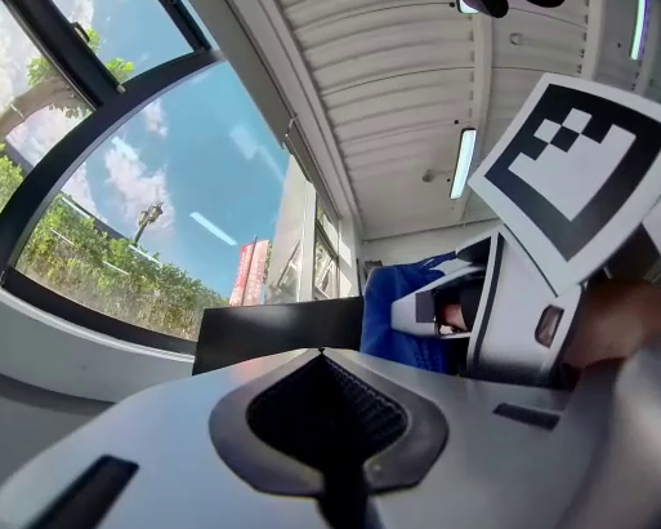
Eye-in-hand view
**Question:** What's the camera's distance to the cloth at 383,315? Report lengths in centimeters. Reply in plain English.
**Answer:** Roughly 17.2 cm from the viewpoint.

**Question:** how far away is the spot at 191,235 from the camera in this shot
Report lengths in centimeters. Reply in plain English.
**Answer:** The camera is 79.0 cm from the spot at 191,235.

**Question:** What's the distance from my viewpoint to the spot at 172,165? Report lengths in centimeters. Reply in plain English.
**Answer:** About 66.4 cm.

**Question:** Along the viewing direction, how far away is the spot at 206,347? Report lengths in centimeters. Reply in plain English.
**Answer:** I'd say 24.3 cm.

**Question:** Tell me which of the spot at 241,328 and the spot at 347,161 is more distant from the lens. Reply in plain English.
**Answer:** I think the spot at 347,161.

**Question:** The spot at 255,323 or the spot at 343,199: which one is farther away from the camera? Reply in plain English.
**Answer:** I think the spot at 343,199.

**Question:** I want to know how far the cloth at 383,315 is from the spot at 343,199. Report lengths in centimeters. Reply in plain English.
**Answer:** It comes to 290.0 cm.

